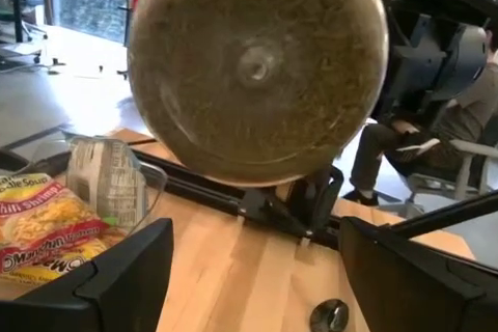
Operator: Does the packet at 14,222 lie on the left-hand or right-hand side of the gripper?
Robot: Left
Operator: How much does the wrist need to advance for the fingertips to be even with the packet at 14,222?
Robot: 179 mm
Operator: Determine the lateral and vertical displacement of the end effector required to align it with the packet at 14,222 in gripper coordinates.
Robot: 213 mm to the left / 92 mm down
